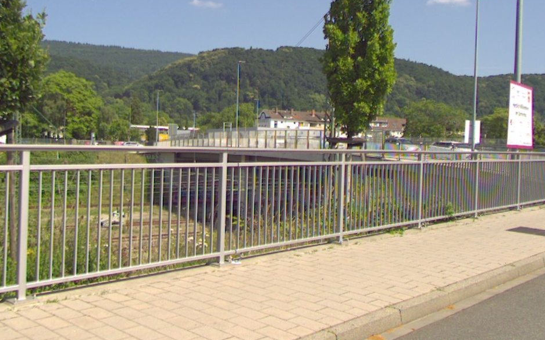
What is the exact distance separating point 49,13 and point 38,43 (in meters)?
0.36

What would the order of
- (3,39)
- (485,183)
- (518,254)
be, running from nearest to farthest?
(3,39), (518,254), (485,183)

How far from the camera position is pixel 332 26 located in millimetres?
10799

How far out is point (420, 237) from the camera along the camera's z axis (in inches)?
361

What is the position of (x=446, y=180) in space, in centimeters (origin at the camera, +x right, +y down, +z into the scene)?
(315, 18, 1113)

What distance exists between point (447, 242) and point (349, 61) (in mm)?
3762

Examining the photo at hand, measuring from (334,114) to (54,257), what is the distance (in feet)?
113

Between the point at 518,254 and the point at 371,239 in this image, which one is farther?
the point at 371,239

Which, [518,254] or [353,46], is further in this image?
[353,46]

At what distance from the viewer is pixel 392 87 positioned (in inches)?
428

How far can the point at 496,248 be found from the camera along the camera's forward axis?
28.0 feet

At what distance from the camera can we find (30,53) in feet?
18.8

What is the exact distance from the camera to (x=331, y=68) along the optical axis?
1101 cm

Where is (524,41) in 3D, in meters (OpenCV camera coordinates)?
(6.00, -3.00, 14.77)

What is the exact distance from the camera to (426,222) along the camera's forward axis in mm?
11263

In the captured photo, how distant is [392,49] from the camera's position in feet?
35.4

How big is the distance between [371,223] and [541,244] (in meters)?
2.53

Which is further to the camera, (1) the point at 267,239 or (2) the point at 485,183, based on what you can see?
(2) the point at 485,183

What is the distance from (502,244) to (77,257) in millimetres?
36204

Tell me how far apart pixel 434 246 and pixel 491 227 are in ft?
9.20

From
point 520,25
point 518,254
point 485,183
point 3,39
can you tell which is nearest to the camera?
point 3,39

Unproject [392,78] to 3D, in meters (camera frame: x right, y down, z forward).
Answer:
(2.13, -1.60, 10.74)

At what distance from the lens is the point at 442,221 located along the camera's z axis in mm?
11231
